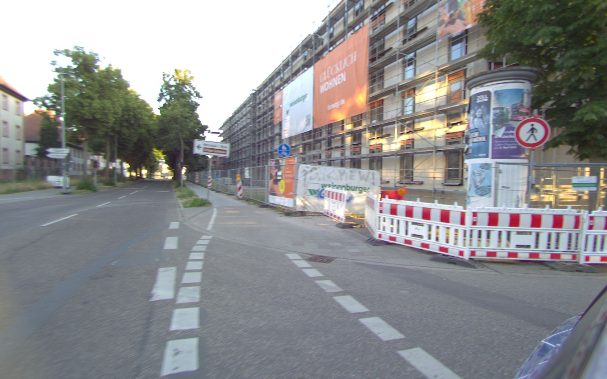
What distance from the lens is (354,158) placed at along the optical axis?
84.9ft

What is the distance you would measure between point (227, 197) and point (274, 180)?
24.8 ft

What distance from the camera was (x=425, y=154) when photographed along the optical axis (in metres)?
18.5

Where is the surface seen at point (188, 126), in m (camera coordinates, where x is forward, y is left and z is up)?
(39.24, 13.86, 7.18)

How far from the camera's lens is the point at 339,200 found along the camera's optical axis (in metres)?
10.4

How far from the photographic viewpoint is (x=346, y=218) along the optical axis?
1145 centimetres

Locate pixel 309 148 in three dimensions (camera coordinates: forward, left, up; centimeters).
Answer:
(3440, -106, 398)

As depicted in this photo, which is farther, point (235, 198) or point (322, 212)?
point (235, 198)

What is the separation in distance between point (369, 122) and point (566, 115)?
15611 mm

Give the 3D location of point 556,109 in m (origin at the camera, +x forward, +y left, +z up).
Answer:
(8.77, -7.18, 2.07)

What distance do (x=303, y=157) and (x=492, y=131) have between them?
28116 millimetres

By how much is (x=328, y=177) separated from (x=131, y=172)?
216ft

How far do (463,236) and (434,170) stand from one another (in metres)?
12.0

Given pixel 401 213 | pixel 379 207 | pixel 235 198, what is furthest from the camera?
pixel 235 198

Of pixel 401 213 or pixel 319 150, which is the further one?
pixel 319 150

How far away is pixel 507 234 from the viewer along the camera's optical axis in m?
7.19

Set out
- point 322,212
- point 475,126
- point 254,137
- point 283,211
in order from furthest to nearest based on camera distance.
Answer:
point 254,137
point 283,211
point 322,212
point 475,126

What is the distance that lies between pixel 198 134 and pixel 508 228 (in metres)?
44.2

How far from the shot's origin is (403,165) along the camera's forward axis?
20291mm

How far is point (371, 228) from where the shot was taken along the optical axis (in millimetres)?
8670

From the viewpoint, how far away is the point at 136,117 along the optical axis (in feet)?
130

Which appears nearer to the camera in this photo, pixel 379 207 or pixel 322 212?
pixel 379 207

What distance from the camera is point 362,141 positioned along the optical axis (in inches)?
967
